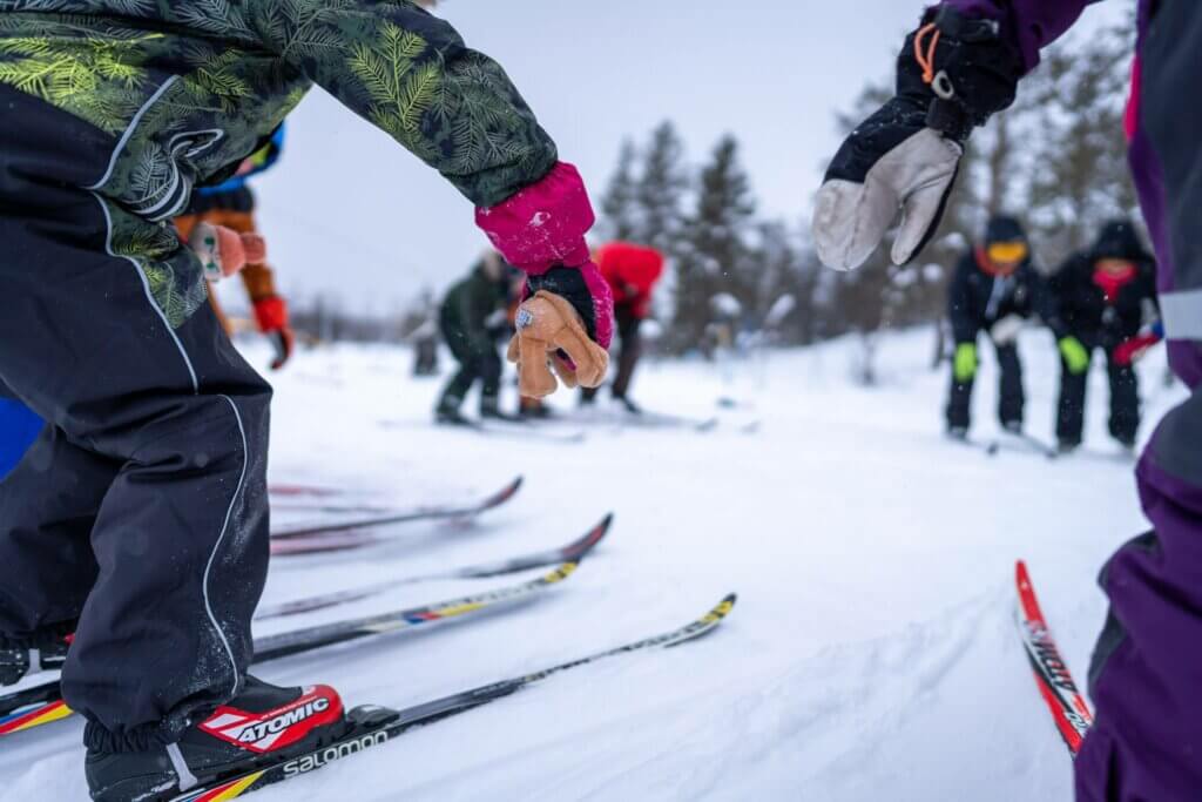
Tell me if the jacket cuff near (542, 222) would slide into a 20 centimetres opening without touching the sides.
Yes.
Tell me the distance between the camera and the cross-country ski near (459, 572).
147.9 centimetres.
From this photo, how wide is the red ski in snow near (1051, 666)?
3.9 centimetres.
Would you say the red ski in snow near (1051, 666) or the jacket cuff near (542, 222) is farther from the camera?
The red ski in snow.
